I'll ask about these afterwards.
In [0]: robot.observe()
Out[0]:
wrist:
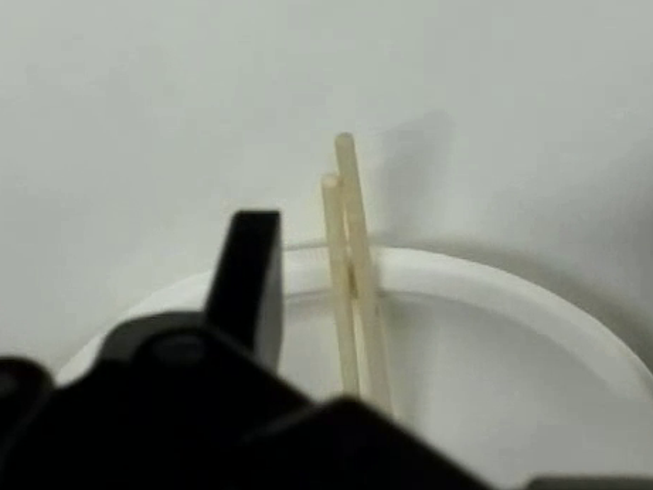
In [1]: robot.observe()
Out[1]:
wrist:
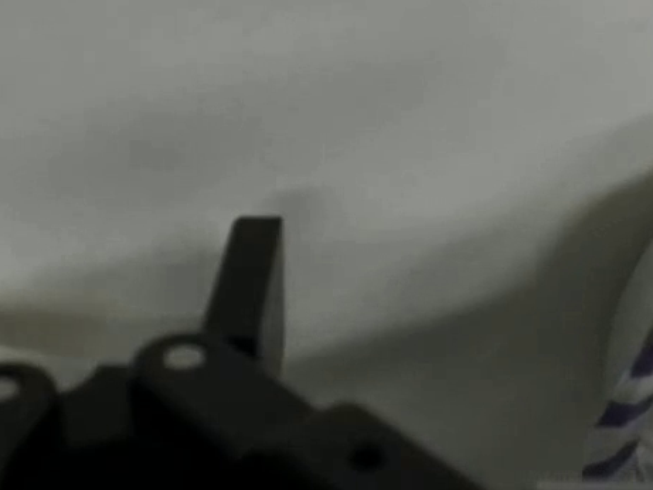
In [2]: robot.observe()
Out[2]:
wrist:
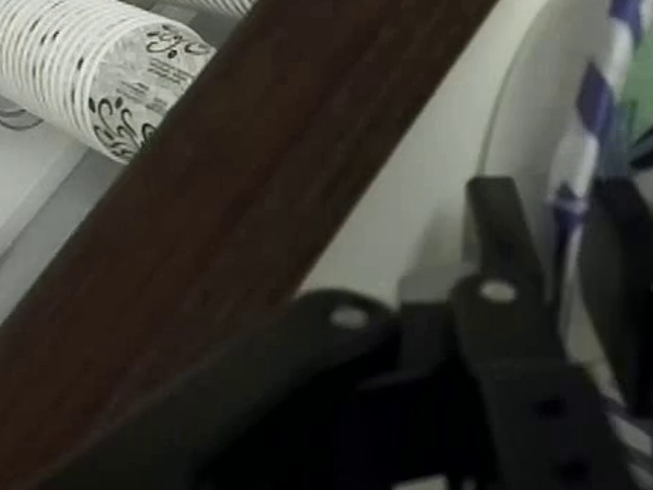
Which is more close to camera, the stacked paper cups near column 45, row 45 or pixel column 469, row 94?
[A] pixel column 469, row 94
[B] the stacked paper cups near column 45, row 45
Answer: [A] pixel column 469, row 94
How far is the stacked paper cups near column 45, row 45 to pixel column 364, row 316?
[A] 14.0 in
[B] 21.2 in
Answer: [B] 21.2 in
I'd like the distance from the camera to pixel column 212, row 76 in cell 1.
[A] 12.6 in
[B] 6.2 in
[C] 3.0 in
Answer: [B] 6.2 in
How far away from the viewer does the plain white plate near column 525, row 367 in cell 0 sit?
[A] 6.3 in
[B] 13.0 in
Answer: [B] 13.0 in
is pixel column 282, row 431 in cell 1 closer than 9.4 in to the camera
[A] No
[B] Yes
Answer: [B] Yes
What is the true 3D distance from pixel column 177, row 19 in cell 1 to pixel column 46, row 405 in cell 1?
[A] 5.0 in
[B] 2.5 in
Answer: [B] 2.5 in
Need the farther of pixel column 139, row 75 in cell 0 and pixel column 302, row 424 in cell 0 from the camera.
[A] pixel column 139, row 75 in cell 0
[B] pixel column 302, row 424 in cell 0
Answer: [A] pixel column 139, row 75 in cell 0
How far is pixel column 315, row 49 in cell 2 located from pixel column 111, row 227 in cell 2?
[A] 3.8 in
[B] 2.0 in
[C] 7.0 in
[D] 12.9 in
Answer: [B] 2.0 in
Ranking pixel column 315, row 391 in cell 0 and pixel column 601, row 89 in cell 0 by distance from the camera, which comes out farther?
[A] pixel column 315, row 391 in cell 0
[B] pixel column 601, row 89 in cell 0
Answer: [A] pixel column 315, row 391 in cell 0
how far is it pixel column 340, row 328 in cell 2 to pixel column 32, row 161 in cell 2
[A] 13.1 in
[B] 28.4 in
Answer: [B] 28.4 in
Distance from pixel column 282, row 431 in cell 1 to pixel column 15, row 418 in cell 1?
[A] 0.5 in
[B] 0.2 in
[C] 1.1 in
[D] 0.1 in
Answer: [C] 1.1 in
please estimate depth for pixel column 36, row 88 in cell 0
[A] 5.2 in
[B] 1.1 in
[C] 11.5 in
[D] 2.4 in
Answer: [C] 11.5 in
